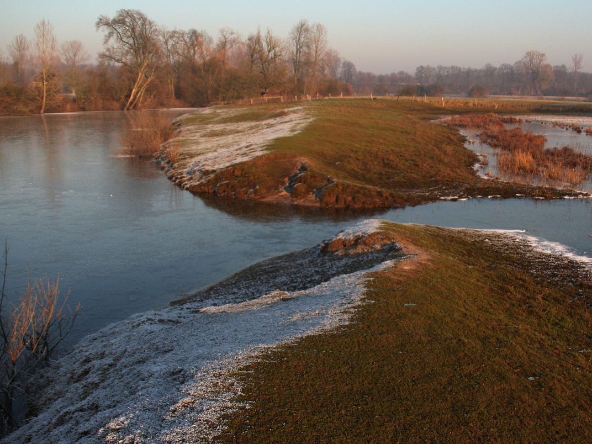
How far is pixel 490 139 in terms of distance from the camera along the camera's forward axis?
4114 cm

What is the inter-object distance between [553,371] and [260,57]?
80.3m

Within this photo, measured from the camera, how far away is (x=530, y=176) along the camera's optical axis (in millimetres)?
24615

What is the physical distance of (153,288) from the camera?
39.7ft

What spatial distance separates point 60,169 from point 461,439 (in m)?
29.5

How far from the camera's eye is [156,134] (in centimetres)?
3867

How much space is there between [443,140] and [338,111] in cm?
1238

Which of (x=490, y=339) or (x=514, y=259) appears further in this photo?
(x=514, y=259)

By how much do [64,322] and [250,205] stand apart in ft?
38.9

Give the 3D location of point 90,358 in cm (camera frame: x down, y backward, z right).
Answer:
(206, -798, -307)

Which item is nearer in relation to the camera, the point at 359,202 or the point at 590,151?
the point at 359,202

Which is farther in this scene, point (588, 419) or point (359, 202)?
point (359, 202)

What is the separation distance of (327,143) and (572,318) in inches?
894

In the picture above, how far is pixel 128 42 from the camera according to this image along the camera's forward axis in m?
83.9

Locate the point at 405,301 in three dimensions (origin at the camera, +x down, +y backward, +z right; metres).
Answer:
(1.25, -7.91, 1.72)

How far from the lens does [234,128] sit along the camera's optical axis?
141ft

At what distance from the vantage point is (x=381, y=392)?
5.23m

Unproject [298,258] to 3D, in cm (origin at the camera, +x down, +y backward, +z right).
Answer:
(93, -1291, 8)

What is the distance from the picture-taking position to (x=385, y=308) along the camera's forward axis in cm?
760

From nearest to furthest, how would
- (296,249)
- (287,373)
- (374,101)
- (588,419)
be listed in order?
(588,419)
(287,373)
(296,249)
(374,101)

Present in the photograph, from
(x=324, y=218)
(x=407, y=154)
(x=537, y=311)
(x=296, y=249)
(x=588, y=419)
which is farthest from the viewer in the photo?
(x=407, y=154)

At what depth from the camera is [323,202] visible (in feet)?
68.1

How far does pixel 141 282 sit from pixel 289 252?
4.00 metres
